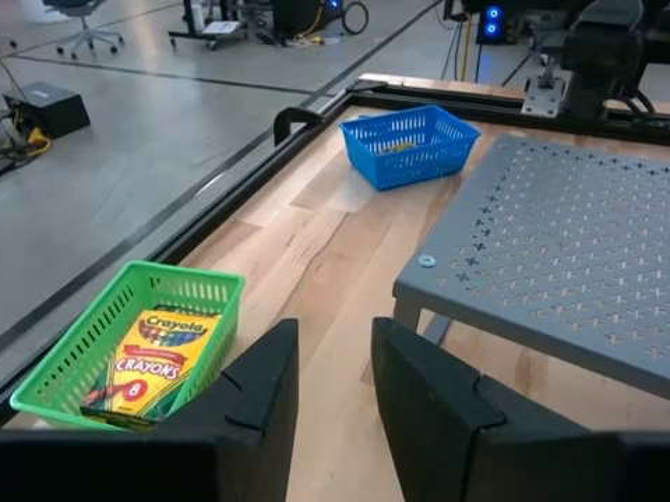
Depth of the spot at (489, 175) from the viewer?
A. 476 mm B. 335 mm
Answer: B.
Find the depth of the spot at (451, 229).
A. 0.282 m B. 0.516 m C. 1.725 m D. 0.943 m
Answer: A.
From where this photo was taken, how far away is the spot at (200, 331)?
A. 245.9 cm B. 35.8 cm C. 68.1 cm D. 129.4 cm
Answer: B.
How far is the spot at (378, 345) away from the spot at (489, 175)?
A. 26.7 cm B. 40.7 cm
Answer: A.
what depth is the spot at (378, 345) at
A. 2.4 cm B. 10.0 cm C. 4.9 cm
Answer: B.
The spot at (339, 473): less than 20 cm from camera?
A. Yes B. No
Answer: B.
